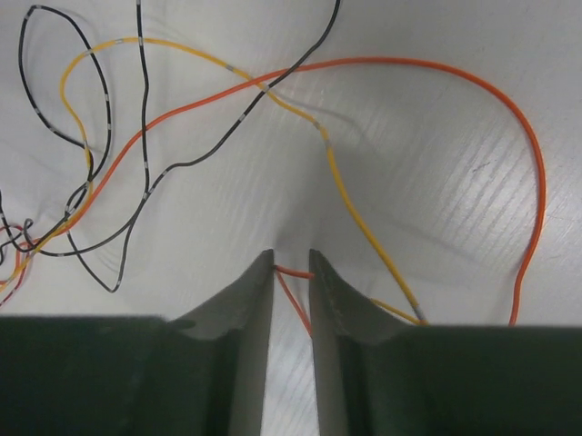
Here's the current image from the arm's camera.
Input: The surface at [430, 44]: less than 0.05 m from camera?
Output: No.
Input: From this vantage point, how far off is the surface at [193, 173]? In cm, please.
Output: The surface at [193, 173] sits about 16.3 cm away.
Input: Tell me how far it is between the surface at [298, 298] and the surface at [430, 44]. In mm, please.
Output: Straight line: 115 mm.
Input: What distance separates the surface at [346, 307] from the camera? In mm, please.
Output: 86 mm or so.
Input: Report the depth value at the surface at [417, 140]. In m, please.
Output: About 0.132 m.
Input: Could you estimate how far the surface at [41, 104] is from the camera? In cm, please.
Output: Approximately 17.7 cm.
